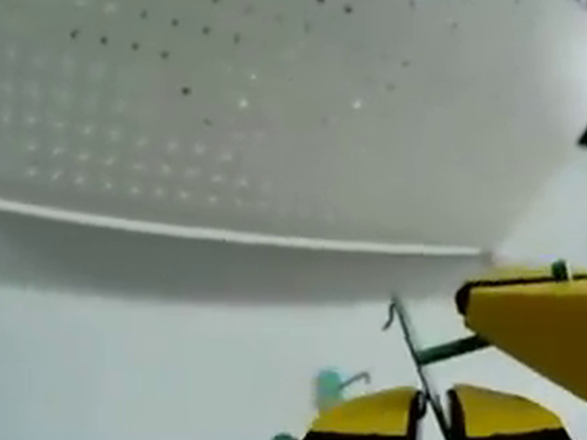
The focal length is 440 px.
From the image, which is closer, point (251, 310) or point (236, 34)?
point (236, 34)

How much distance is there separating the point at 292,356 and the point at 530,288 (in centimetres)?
31.4

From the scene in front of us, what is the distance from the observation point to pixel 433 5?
0.332 meters

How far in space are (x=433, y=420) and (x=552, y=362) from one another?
32.5cm

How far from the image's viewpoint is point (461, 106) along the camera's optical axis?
418 millimetres

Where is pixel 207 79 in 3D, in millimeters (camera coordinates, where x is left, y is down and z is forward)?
(73, -108, 337)

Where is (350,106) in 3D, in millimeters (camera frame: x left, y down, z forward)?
(-49, -103, 387)

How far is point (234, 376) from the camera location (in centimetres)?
33.8

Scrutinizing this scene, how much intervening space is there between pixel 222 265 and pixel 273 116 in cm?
15.2

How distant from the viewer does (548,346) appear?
0.252 feet

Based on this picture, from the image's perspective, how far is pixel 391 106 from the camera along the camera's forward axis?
398 mm

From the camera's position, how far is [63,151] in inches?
13.51

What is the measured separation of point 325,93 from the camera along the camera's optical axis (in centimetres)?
37.2

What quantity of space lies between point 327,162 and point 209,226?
0.444 ft

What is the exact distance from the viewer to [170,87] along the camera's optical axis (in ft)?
1.091

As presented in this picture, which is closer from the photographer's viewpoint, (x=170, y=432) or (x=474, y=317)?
(x=474, y=317)

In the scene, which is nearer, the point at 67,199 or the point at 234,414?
the point at 234,414

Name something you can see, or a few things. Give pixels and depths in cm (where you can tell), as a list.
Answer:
- thin wire hook (418,354)
- upright white perforated mounting plate (218,69): 33.3 cm
